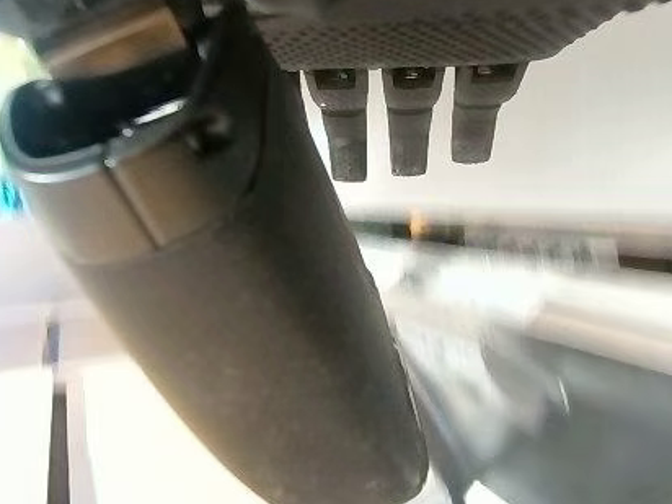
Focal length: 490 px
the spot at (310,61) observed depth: 9.1 cm
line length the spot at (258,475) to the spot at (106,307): 4.1 cm
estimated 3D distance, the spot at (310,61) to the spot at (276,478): 7.6 cm
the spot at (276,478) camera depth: 8.8 cm
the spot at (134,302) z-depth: 6.5 cm
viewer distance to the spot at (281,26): 7.4 cm
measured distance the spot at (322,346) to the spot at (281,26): 4.8 cm
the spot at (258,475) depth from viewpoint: 8.8 cm
